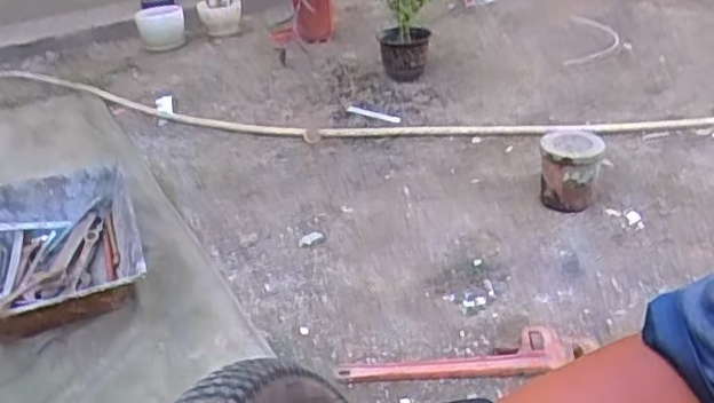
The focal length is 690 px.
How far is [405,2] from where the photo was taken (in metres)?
1.75

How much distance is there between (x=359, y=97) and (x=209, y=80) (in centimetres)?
52.6

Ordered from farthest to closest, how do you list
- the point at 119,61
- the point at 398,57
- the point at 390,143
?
the point at 119,61 > the point at 398,57 > the point at 390,143

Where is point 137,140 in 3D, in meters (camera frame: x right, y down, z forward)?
(-0.581, -0.162, 1.823)

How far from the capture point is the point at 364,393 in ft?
3.32

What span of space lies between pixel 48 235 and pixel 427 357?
79.6 cm

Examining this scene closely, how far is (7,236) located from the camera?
1.36 m

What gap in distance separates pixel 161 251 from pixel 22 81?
107.4cm

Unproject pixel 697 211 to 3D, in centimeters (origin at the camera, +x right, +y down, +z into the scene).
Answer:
(64.4, 1.8, 130.0)

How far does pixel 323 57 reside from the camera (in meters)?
1.81

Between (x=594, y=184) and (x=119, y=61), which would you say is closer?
(x=594, y=184)

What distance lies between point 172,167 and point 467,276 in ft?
2.66

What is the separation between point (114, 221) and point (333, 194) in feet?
1.45

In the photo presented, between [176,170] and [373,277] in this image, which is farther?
[176,170]

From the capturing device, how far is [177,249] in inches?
53.35

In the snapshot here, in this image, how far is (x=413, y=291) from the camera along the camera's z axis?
1.20 metres

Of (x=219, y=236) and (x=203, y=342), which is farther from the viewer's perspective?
(x=219, y=236)

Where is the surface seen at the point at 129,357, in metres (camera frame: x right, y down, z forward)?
(-0.367, 0.252, 1.111)

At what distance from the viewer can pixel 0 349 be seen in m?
1.13

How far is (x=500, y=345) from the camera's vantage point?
3.502ft

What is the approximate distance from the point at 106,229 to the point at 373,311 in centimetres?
59.1

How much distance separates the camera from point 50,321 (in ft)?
3.70

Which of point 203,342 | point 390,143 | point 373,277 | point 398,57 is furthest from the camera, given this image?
point 398,57
